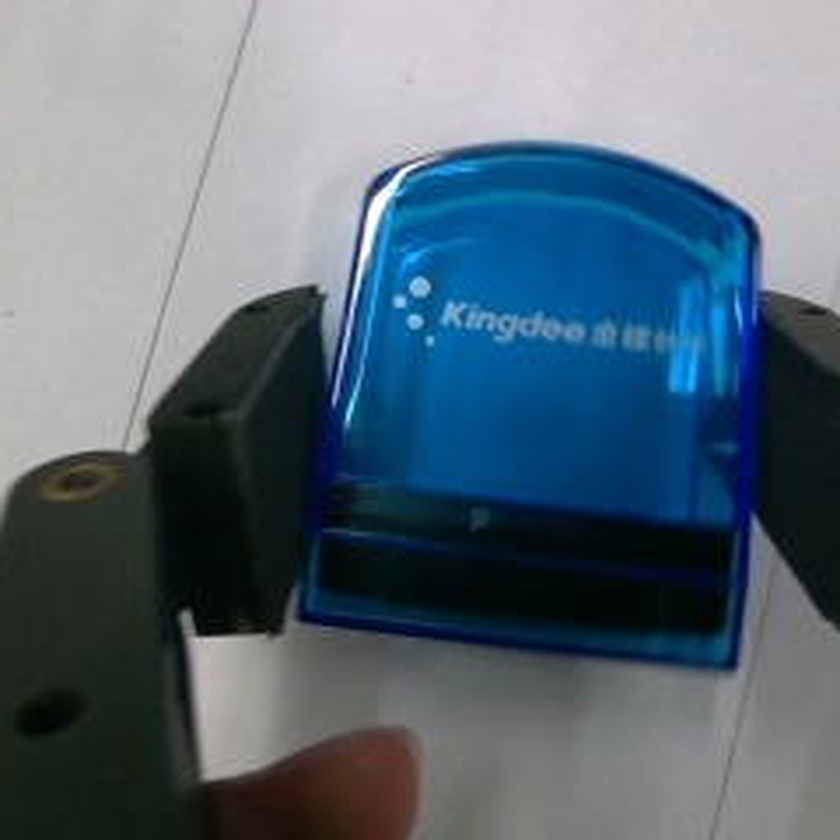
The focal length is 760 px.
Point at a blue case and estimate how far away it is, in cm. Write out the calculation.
Location: (533, 470)
Edge pixels: (517, 642), (572, 148)
Apparent size = sqrt((572 - 517)^2 + (642 - 148)^2) = 497 px
Physical size ≈ 5.8 cm
Depth = focal length * physical size / apparent size = 760 * 5.8 / 497 = 8.9 cm
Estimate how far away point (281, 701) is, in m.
0.10
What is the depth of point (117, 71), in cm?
11.2
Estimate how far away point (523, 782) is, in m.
0.10
